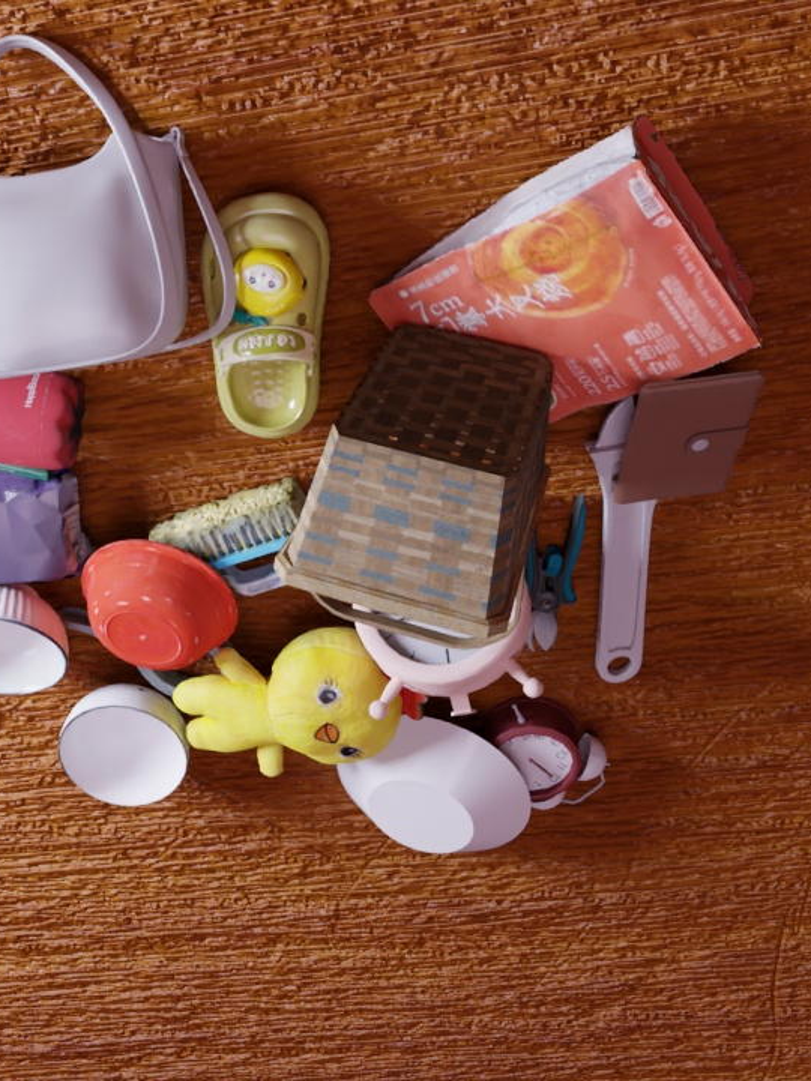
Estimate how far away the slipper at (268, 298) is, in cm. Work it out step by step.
Opposite edges: (270, 191), (270, 439)
Real span across the view ≈ 17.5 cm
Apparent span = 439 - 191 = 248 px
Focal length ≈ 1380 px
Distance from the camera = focal length * real span / apparent span = 1380 * 17.5 / 248 = 97.4 cm
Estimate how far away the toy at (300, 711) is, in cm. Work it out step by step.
Opposite edges: (186, 738), (400, 694)
Real span across the view ≈ 18.0 cm
Apparent span = sqrt((400 - 186)^2 + (738 - 694)^2) = 218 px
Distance from the camera = focal length * real span / apparent span = 1380 * 18.0 / 218 = 113.9 cm
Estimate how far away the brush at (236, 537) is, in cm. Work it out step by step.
Opposite edges: (148, 538), (299, 484)
Real span across the view ≈ 12.7 cm
Apparent span = sqrt((299 - 148)^2 + (538 - 484)^2) = 160 px
Distance from the camera = focal length * real span / apparent span = 1380 * 12.7 / 160 = 109.5 cm
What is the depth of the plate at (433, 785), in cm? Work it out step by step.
Opposite edges: (342, 785), (526, 785)
Real span across the view ≈ 15.9 cm
Apparent span = 526 - 342 = 184 px
Distance from the camera = focal length * real span / apparent span = 1380 * 15.9 / 184 = 119.2 cm
